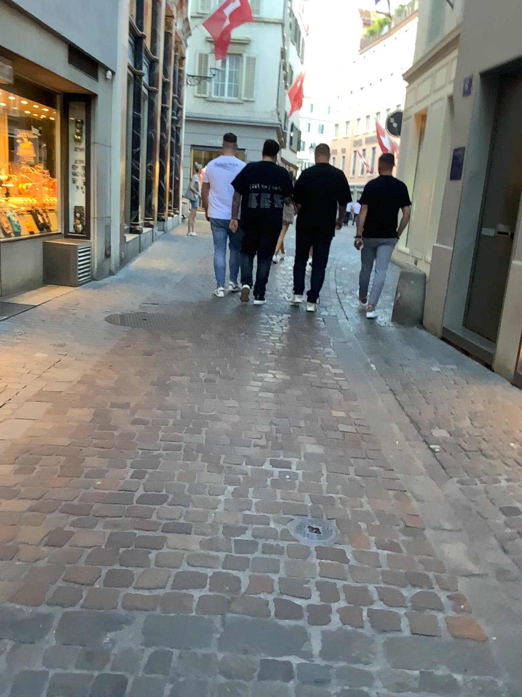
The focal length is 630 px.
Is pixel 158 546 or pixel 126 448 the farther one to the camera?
pixel 126 448

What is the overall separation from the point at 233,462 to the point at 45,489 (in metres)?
0.85

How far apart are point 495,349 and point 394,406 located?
130 centimetres

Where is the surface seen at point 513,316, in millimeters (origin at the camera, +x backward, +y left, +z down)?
(-4575, -1828, -227)

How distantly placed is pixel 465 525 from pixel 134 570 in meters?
1.36

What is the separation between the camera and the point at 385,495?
9.25 feet

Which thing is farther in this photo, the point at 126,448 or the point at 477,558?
the point at 126,448

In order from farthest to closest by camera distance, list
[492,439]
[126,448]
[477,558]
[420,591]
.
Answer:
1. [492,439]
2. [126,448]
3. [477,558]
4. [420,591]

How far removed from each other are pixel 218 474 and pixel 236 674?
48.2 inches

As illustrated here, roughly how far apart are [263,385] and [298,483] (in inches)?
54.7

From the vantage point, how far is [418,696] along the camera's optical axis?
167 centimetres

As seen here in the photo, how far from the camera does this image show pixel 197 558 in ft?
7.26

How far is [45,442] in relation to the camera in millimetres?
3104

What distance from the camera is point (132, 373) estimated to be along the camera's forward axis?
4.29 metres

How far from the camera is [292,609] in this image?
1986mm

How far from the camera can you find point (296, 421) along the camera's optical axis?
359 cm

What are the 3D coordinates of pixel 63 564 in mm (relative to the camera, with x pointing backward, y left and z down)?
(-2128, 661, 723)

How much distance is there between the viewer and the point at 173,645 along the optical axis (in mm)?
1788

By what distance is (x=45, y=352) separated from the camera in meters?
4.74

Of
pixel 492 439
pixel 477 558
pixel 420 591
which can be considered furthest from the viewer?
pixel 492 439

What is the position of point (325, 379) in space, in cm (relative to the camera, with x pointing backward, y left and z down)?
(-444, -45, 22)

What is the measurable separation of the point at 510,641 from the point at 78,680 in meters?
1.27
